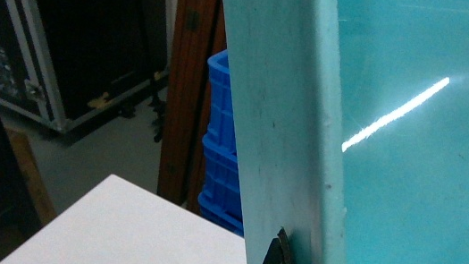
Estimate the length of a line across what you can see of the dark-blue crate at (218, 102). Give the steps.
Physical span ≈ 15.9 cm
Edge pixels: (214, 55), (222, 145)
Span in the image = sqrt((222 - 214)^2 + (145 - 55)^2) = 90 px
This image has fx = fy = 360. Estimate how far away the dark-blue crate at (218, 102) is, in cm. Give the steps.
Depth = focal length * physical span / span in the image = 360 * 15.9 / 90 = 63.6 cm
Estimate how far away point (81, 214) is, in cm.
55.5
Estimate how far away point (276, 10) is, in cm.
7.7
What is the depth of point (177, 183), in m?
1.31
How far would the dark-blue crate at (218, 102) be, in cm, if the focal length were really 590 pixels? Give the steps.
Depth = focal length * physical span / span in the image = 590 * 15.9 / 90 = 104.2 cm
